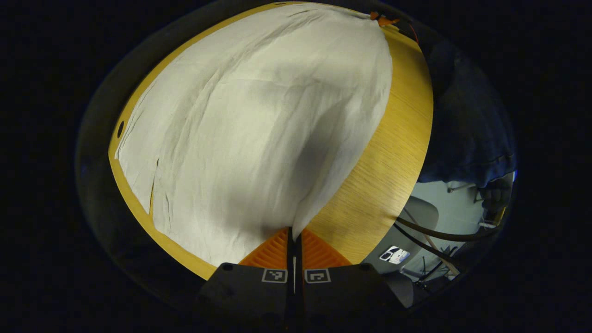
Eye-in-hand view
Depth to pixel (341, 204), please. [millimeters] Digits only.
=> 133
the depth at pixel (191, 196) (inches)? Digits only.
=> 5.7
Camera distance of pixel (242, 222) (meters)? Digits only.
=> 0.140
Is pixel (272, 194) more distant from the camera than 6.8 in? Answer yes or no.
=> No
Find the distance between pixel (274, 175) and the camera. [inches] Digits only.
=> 5.3
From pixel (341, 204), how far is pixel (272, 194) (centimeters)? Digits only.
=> 6.6
